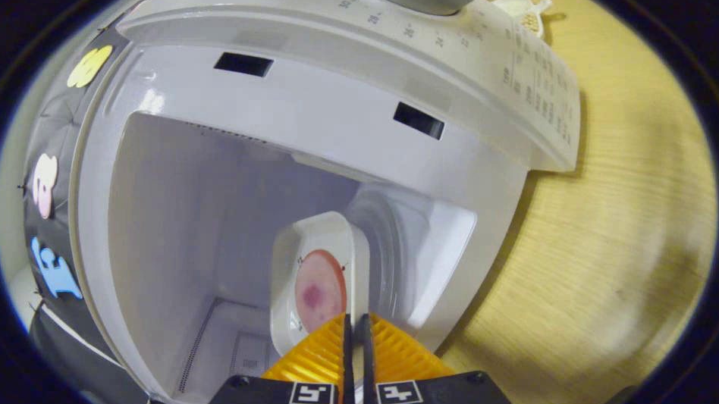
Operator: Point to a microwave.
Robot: x=330, y=93
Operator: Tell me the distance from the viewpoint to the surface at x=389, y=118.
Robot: 0.096m
